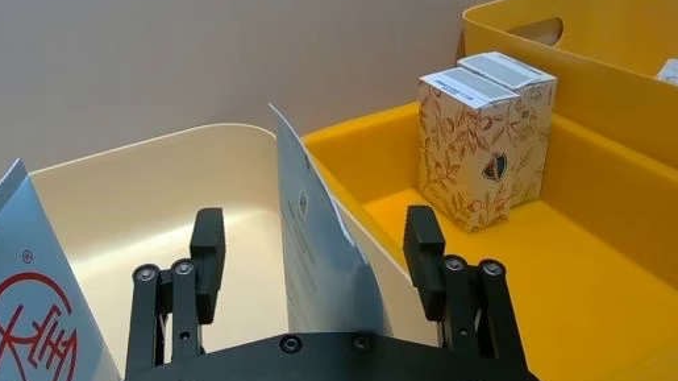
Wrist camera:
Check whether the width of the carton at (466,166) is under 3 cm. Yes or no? no
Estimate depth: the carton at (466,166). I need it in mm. 339
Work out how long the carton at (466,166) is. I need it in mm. 110
